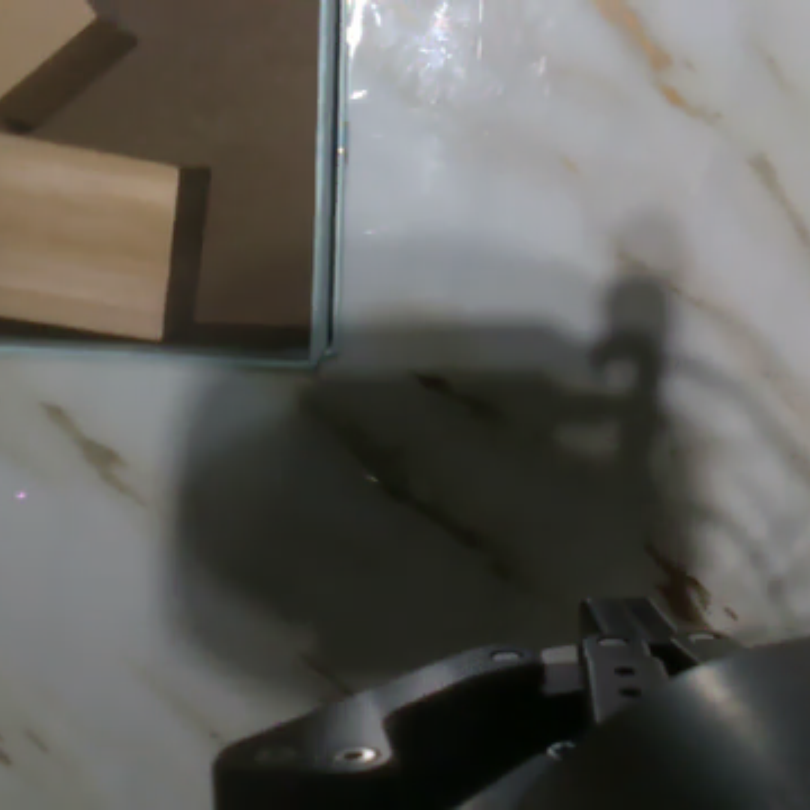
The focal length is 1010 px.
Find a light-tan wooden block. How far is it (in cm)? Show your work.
Pixel: (91, 244)
Edges: (75, 326), (102, 153)
Span in the image = √((102 - 75)² + (326 - 153)²) = 175 px
True span ≈ 5.7 cm
Distance from the camera = focal length × true span / span in the image = 1010 × 5.7 / 175 = 32.9 cm
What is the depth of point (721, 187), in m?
0.41
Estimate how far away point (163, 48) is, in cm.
37.4
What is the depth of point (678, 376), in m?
0.42
